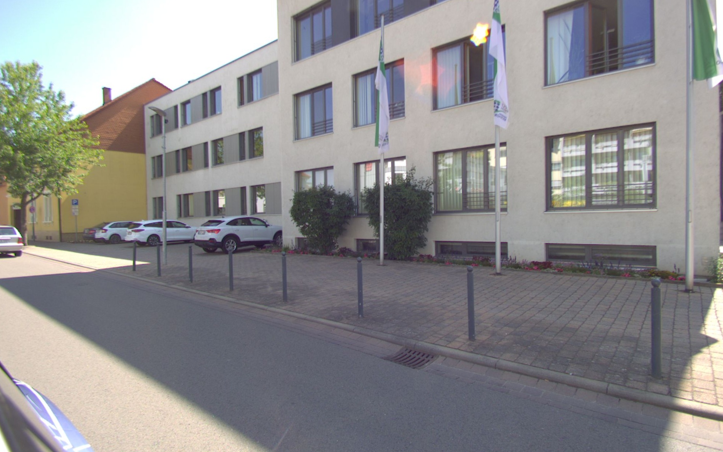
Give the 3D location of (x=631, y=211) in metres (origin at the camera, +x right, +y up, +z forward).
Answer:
(6.36, 0.33, 9.15)

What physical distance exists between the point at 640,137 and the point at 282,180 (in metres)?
12.8

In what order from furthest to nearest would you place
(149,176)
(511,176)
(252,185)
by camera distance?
1. (149,176)
2. (252,185)
3. (511,176)

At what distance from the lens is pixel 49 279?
34.0 ft

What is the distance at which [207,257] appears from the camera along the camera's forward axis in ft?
50.5

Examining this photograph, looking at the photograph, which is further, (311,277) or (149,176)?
(149,176)

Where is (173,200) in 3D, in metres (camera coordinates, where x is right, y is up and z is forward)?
(-14.31, 1.87, 29.07)

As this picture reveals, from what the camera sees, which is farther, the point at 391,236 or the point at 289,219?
the point at 289,219

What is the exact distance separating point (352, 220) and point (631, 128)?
8.81 meters

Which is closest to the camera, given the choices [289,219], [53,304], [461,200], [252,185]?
[53,304]

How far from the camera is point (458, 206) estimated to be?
12.6 m

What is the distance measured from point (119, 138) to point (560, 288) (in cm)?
3383

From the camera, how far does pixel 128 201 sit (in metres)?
31.1

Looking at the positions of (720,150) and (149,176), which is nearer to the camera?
(720,150)

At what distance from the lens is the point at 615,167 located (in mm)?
9732

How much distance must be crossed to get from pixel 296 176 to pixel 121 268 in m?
7.37

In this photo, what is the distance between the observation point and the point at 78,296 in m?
8.03

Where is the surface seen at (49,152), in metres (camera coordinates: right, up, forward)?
(-20.22, 4.66, 24.60)

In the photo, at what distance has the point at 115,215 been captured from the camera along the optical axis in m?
30.4

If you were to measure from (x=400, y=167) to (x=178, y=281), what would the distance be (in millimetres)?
8024

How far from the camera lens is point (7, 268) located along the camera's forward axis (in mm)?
13181

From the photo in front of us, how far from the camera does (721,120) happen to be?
8104mm

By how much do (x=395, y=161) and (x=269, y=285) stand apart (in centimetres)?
684
